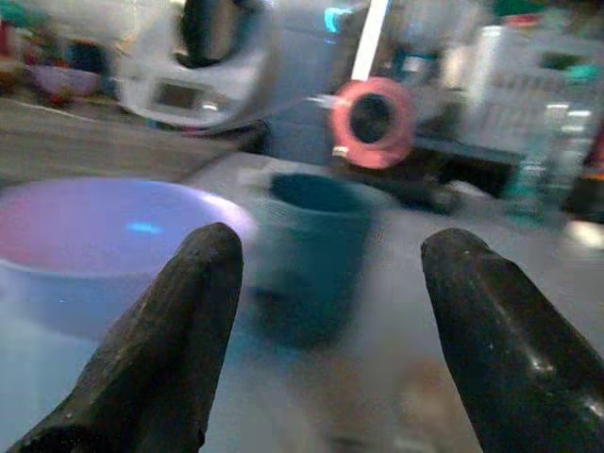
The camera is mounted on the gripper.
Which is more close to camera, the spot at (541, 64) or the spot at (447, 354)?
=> The spot at (447, 354).
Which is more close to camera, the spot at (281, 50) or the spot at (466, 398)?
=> The spot at (466, 398).
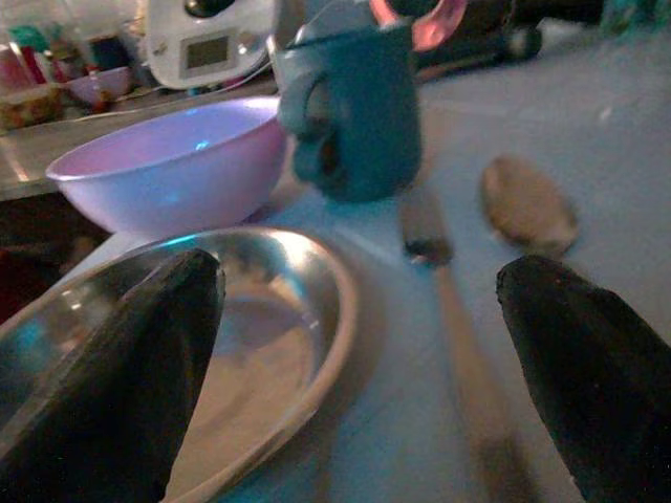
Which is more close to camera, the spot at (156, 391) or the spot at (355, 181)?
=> The spot at (156, 391).
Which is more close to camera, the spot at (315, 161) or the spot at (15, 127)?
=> The spot at (315, 161).
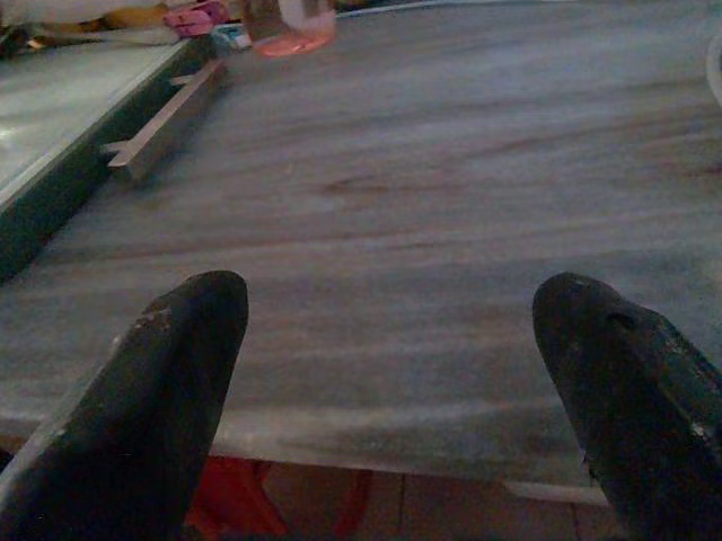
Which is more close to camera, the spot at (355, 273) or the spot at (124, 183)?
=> The spot at (355, 273).
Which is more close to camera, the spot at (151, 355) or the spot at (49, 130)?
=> The spot at (151, 355).
